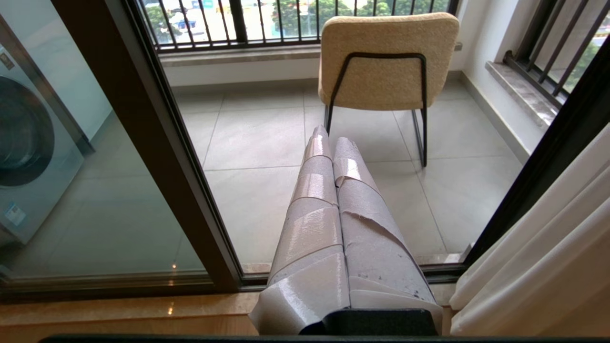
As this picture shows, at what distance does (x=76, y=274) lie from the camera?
1136 millimetres

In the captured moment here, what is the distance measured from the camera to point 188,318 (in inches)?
45.15

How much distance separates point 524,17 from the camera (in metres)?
1.703

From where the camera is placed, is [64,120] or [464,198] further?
[464,198]

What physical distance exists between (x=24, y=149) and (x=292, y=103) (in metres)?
1.651

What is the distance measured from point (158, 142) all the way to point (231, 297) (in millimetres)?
753

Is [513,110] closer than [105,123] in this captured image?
No

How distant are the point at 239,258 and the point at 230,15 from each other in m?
1.600

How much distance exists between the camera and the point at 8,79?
554 millimetres

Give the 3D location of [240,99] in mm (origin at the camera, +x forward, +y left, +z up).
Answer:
(2222, 474, 556)

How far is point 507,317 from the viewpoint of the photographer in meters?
0.788

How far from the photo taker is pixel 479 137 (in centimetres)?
186.4

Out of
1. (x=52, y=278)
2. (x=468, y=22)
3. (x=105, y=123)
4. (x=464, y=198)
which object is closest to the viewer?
(x=105, y=123)

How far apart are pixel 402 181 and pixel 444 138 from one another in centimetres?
47.5

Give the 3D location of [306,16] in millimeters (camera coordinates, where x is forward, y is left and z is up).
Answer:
(2076, 1, 1080)

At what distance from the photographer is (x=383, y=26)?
116.3cm

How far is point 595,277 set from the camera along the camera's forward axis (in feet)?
2.005

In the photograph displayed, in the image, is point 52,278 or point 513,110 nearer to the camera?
point 52,278

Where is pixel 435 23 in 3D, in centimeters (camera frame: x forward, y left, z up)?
(114.0, -47.7, 57.2)

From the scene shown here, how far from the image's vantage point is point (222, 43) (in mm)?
2166

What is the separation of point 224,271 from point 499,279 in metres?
0.843

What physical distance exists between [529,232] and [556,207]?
94 mm

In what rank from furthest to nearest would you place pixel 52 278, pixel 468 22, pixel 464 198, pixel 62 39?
pixel 468 22
pixel 464 198
pixel 52 278
pixel 62 39
